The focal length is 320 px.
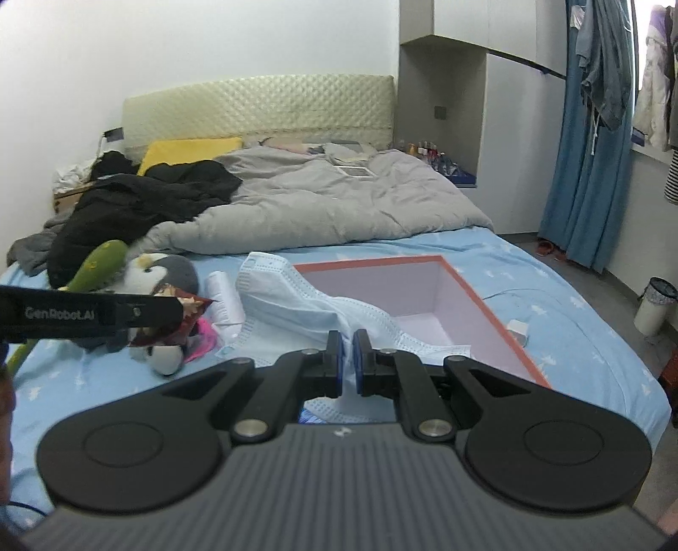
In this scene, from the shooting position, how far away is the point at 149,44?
4.575 feet

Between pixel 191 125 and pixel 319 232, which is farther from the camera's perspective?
pixel 191 125

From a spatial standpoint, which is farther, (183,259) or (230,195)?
(230,195)

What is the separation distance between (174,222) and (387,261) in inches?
20.94

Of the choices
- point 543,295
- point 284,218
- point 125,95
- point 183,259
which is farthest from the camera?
point 125,95

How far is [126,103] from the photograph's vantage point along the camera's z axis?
1.502 m

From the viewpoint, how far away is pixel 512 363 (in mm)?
309

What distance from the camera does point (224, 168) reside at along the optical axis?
1.007m

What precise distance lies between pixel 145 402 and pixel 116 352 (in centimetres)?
51.8

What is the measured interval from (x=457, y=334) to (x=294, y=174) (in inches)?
32.11

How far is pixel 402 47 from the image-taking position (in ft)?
5.469

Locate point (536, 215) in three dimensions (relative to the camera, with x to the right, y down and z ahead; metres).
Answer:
(1.422, -0.345, 2.004)

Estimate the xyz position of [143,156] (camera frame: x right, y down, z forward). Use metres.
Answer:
(-1.279, -0.677, 1.637)

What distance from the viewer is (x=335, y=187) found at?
3.212 feet

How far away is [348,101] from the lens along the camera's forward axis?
1783 mm

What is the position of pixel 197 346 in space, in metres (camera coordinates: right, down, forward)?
(-0.236, 0.136, 0.457)

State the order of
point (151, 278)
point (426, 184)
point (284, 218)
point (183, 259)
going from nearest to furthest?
point (151, 278) → point (183, 259) → point (284, 218) → point (426, 184)

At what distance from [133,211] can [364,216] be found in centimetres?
58.8

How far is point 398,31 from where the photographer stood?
1645 mm

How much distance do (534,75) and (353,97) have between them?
1200mm

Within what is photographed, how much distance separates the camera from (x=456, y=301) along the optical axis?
17.98 inches

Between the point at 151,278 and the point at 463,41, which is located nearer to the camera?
the point at 151,278

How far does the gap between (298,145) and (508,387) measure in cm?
172.3
